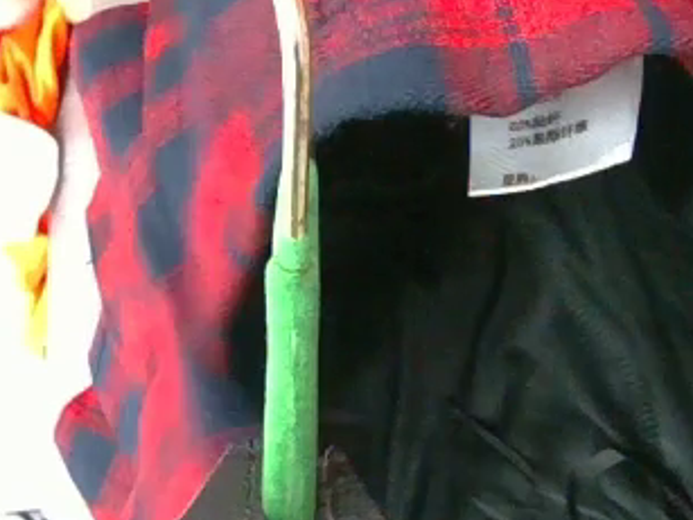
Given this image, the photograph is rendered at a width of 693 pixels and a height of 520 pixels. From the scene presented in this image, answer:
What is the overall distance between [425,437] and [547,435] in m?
0.06

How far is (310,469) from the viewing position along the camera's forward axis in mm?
112

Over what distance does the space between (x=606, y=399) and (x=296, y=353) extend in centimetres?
19.4

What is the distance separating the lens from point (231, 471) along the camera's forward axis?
12.7cm

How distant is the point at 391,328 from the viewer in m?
0.35

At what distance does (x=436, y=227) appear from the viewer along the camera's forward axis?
33.7cm

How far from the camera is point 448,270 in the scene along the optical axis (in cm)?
33.6

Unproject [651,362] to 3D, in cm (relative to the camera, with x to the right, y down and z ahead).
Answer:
(8.6, 3.0, 27.7)

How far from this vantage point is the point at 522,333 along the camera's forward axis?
0.32 metres

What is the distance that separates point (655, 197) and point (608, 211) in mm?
16

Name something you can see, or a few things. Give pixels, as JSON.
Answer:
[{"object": "green hanger", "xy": [287, 338]}]

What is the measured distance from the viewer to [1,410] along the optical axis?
81.6 centimetres

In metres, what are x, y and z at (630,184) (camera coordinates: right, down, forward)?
(0.078, -0.020, 0.274)

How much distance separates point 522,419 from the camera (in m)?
0.32
